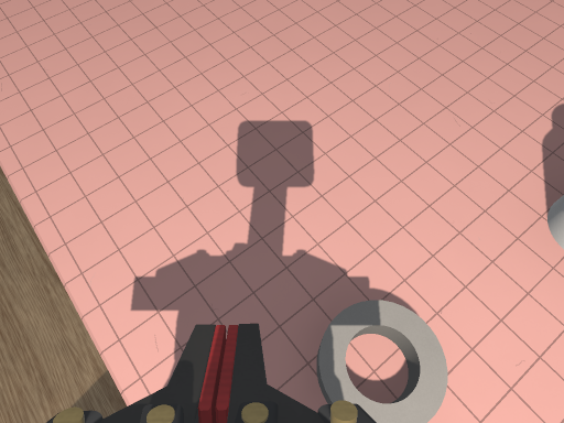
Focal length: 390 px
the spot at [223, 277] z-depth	0.208m
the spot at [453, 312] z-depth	0.197m
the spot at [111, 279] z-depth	0.208m
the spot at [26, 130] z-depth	0.259m
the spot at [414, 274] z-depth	0.207m
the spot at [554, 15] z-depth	0.306m
